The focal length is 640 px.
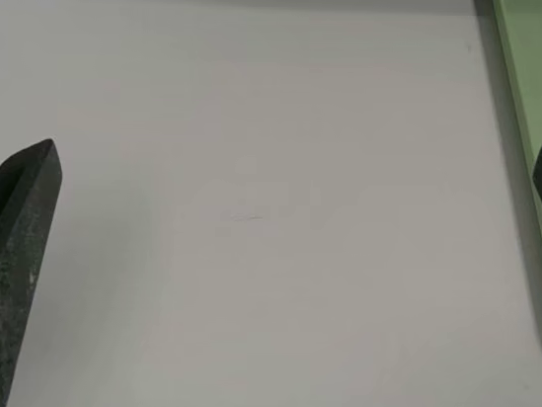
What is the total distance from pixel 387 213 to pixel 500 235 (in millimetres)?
59

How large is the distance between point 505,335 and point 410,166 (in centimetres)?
9.5

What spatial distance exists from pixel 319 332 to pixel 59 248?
12.8 cm

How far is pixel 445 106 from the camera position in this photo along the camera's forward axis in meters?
0.36

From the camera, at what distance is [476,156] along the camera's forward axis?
348 millimetres

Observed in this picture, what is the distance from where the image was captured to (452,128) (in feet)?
1.16

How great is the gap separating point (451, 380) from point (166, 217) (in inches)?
6.10

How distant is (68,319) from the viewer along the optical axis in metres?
0.29

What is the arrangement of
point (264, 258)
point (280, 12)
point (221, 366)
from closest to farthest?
point (221, 366), point (264, 258), point (280, 12)

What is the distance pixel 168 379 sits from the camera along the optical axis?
284 millimetres

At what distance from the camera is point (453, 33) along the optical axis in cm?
37.6

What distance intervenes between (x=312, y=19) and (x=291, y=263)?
0.478 feet

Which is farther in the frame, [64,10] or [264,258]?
[64,10]

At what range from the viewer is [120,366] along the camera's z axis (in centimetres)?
28.3

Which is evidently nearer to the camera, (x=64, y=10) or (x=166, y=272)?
(x=166, y=272)

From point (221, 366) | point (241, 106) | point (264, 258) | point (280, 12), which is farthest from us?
point (280, 12)

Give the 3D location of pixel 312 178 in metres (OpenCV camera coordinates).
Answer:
(0.021, -0.013, 0.329)

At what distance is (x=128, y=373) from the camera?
28.3 centimetres

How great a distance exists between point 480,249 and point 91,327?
19.5cm

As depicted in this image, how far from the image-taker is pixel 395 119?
34.9cm

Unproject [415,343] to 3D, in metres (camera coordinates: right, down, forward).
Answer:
(0.068, 0.066, 0.307)

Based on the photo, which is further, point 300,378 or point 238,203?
point 238,203

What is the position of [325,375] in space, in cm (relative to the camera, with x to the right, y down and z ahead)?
(2.4, 7.8, 29.6)
